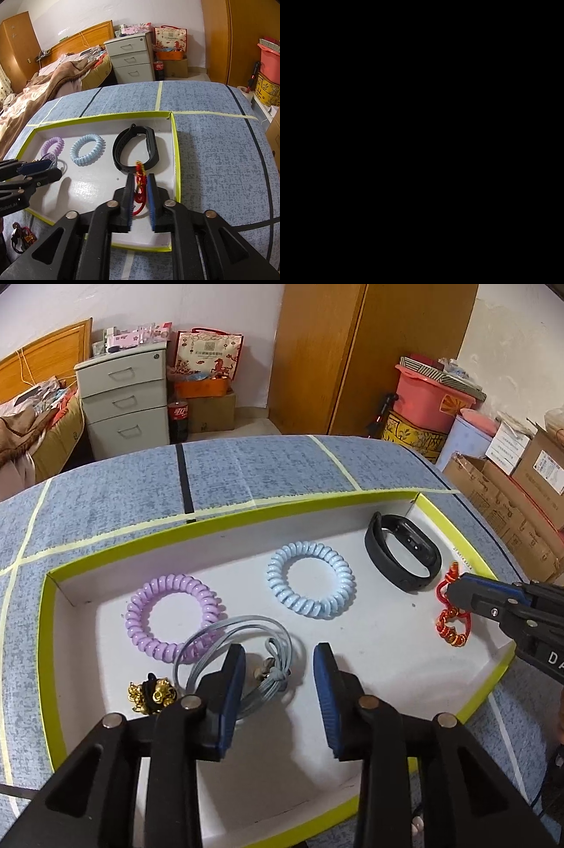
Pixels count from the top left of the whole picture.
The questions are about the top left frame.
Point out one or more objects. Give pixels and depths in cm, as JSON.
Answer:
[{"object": "cola bottle", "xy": [159, 70], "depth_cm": 126.6}, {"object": "wooden headboard", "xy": [80, 40], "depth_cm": 126.2}, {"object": "brown blanket", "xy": [39, 86], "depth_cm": 98.5}, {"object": "worktop", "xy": [216, 151], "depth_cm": 14.5}, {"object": "bed", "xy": [54, 75], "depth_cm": 69.0}, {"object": "red gift bag", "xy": [170, 38], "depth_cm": 107.3}]

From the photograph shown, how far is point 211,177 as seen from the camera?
126 mm

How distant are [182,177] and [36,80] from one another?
2081 mm

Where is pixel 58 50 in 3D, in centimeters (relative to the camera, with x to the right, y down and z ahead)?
(-123.8, -138.1, 137.9)

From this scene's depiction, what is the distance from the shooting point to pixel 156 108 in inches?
8.63

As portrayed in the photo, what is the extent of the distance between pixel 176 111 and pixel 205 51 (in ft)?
5.208

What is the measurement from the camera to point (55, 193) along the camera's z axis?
0.475 feet

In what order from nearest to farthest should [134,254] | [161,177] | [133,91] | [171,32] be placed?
1. [134,254]
2. [161,177]
3. [133,91]
4. [171,32]

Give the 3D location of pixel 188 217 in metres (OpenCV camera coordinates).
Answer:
(0.027, 0.043, 0.062)

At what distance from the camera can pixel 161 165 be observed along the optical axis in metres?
0.149

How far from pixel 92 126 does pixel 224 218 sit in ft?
0.688

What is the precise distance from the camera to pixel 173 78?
1358 millimetres

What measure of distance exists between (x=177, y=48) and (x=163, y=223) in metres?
1.543

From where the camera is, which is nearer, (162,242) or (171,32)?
(162,242)

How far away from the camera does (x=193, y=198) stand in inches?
4.59

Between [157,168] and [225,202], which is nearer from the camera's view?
[225,202]

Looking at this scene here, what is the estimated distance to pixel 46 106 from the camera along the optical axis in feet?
1.173

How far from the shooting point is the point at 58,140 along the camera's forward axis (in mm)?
209
